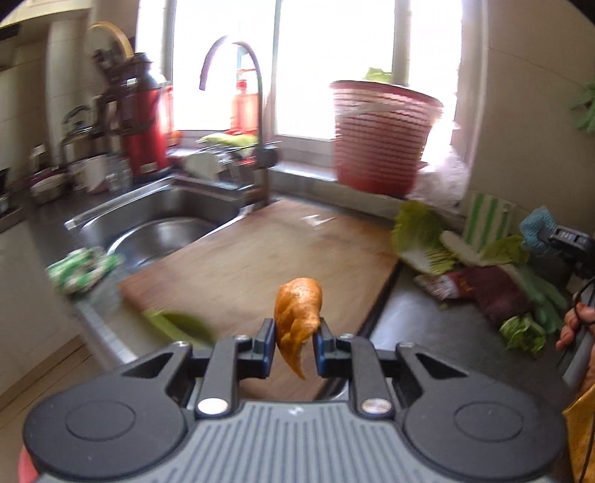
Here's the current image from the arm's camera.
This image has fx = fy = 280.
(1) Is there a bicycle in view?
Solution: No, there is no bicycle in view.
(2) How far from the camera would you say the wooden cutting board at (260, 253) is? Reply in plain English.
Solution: Its depth is about 0.367 m.
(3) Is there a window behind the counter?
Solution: Yes, there is a window behind the counter.
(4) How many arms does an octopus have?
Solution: Eight arms
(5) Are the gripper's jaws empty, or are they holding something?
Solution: The gripper's jaws are holding something.
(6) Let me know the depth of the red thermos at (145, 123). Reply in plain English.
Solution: 0.611 m.
